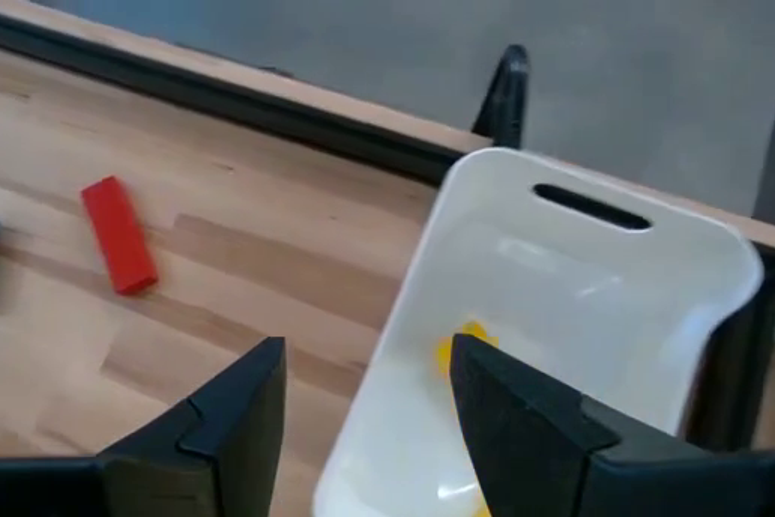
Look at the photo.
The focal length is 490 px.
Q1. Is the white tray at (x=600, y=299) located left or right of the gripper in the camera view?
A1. right

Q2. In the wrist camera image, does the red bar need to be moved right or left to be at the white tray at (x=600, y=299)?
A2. right

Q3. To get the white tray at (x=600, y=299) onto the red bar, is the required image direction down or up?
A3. up

